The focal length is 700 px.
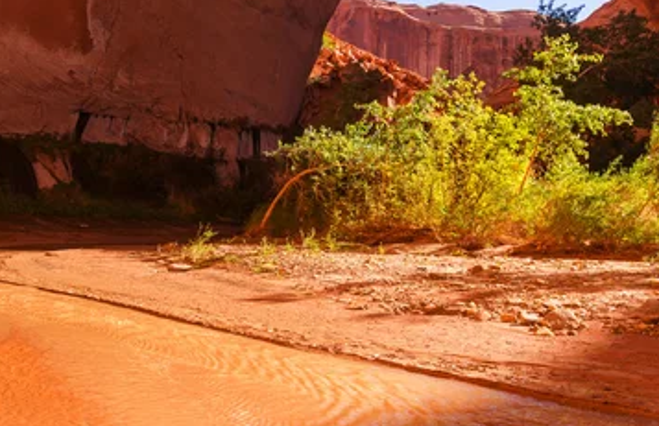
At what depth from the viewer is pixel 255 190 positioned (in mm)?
20113

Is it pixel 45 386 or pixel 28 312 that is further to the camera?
pixel 28 312

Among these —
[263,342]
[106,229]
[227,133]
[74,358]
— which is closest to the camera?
[74,358]

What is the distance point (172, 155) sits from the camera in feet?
62.1

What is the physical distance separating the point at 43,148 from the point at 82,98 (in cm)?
158

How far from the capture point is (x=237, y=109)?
65.1 ft

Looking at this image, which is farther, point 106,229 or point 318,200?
point 106,229

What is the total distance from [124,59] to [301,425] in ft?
50.6

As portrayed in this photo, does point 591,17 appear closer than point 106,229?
No

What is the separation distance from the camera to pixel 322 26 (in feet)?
72.1

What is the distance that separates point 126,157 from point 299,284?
12.1 metres

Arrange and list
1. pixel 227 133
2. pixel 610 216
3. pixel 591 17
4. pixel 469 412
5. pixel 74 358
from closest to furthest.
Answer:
pixel 469 412
pixel 74 358
pixel 610 216
pixel 227 133
pixel 591 17

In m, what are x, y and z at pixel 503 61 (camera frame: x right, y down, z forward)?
(12.88, -11.37, 53.02)

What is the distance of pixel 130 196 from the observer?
18.1 metres

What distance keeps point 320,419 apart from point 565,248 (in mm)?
6344

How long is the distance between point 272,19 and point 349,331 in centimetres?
1600

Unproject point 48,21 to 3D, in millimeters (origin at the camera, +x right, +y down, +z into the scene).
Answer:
(-6506, -4452, 15475)

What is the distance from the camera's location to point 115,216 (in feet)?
56.8

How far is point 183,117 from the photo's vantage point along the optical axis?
18892mm

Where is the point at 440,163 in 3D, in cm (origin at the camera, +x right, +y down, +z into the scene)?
(172, -79, 1114)

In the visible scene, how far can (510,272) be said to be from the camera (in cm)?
734

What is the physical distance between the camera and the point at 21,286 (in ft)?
24.7

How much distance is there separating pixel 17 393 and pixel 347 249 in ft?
23.4
